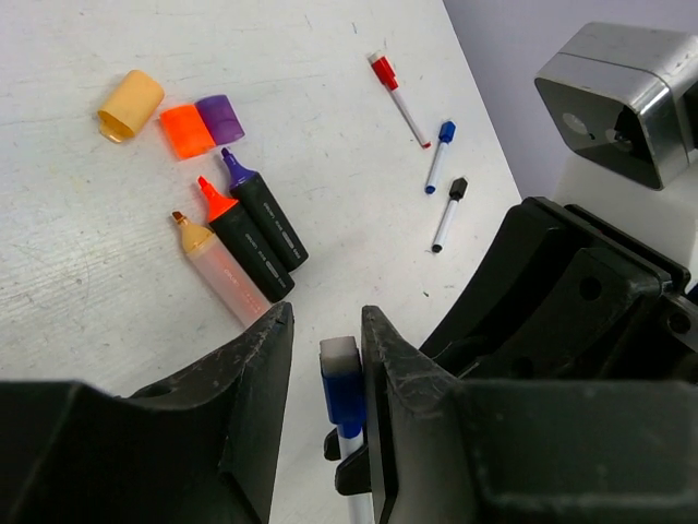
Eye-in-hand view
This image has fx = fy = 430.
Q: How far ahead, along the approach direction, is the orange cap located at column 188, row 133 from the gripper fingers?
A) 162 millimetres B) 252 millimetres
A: A
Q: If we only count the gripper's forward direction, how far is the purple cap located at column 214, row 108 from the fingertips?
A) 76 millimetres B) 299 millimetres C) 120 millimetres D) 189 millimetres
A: D
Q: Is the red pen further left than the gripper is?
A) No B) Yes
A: A
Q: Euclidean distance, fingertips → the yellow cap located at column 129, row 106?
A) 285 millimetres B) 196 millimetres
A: B
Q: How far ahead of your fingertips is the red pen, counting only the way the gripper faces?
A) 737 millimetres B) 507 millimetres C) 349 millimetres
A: C
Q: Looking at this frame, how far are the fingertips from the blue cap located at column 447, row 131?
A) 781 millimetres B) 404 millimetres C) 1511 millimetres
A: B
